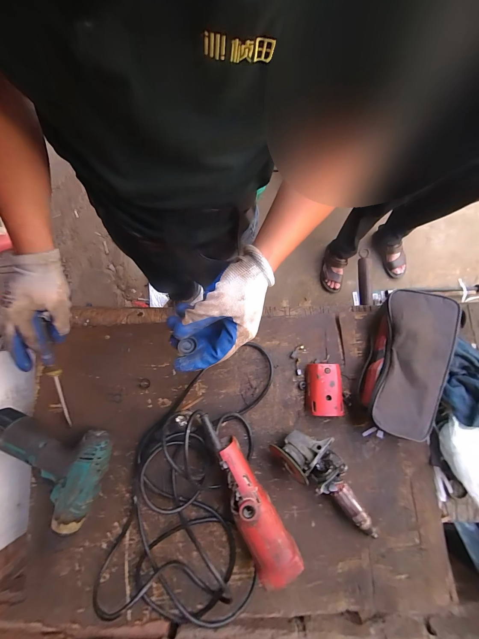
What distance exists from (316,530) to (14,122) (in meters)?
0.717

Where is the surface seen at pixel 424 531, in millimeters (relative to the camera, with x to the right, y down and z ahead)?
(292, 336, 420)

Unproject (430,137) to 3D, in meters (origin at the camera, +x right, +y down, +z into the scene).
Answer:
(0.543, -0.520, 0.756)

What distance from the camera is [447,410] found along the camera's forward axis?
1.421 feet

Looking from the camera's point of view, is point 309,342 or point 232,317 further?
point 309,342

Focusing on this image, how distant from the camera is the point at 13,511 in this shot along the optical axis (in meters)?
0.504

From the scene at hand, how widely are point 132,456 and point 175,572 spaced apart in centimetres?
19.0

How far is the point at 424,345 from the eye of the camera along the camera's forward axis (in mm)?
413

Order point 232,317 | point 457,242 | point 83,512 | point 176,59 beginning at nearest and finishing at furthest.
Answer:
point 176,59, point 232,317, point 83,512, point 457,242

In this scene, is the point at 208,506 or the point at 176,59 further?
the point at 208,506

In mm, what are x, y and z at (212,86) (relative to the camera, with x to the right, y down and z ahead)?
(-22, -191, 217)

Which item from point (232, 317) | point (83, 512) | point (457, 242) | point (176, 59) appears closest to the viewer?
point (176, 59)

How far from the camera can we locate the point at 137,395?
0.463m

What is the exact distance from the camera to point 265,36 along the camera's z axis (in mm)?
186

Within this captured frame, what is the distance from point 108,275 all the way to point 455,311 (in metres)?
1.323

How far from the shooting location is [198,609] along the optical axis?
1.348 feet

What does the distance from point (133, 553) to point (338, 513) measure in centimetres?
33.7

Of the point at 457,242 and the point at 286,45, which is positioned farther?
the point at 457,242

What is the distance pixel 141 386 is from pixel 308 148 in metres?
0.431

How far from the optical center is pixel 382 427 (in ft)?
1.296

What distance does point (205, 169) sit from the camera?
11.87 inches

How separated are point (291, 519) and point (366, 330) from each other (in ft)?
1.130

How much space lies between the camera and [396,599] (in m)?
0.415
